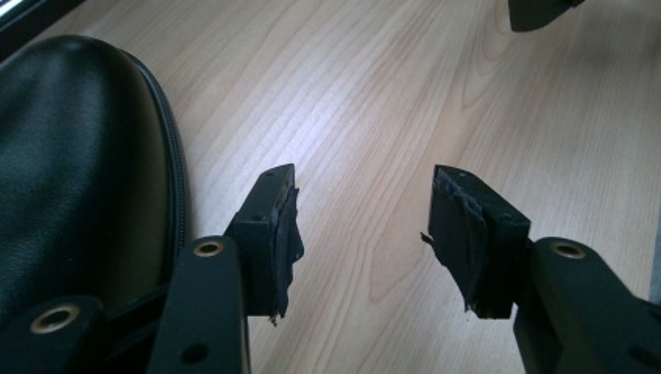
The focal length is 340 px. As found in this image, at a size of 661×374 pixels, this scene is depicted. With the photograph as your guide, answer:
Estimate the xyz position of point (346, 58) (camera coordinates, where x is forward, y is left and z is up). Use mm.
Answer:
(206, -10, 78)

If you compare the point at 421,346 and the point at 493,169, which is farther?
the point at 493,169

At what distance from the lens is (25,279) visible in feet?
0.28

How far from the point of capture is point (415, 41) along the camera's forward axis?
0.22 metres

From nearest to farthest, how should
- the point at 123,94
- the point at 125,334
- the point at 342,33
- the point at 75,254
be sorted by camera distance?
the point at 125,334
the point at 75,254
the point at 123,94
the point at 342,33

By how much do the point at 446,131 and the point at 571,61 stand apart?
12.1 centimetres

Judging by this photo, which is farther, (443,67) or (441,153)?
(443,67)

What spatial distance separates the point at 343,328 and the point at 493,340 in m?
0.07

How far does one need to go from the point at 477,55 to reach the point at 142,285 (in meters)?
0.23

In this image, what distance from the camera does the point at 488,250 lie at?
7.3 cm

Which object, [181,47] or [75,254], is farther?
[181,47]

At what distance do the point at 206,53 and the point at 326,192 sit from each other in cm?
10.7

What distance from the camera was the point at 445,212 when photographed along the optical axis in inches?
3.72

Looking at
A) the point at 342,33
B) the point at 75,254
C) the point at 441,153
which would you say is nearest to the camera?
the point at 75,254

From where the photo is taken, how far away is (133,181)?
0.400 ft

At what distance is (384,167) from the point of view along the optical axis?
0.18 m

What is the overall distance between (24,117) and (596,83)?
0.31 meters

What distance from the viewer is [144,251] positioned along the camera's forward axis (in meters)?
0.11

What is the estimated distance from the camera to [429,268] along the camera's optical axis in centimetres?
16.4

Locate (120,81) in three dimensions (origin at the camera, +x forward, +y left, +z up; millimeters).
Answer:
(133, 83, 42)

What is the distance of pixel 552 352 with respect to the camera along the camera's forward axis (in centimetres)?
6.3

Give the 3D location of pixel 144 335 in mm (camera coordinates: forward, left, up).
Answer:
(61, 34, -27)

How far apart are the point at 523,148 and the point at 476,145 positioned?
30 mm
